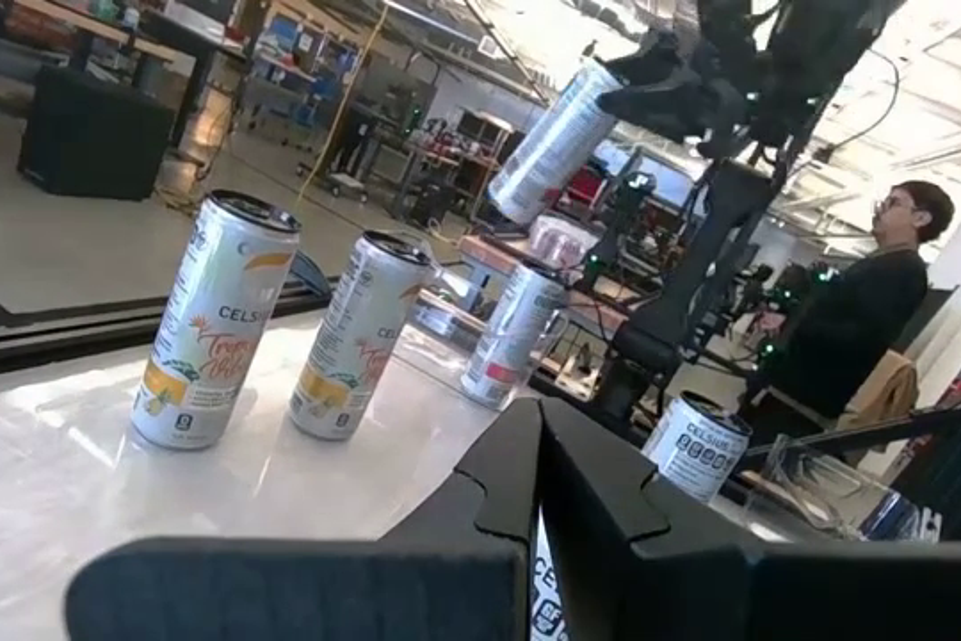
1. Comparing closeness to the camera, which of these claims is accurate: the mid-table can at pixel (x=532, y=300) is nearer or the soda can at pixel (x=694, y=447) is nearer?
The soda can is nearer.
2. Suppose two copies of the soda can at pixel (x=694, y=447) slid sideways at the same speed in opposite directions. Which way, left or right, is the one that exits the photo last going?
Left.
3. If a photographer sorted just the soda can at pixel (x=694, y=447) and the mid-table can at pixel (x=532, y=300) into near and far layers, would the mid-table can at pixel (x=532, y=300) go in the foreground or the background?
The background.
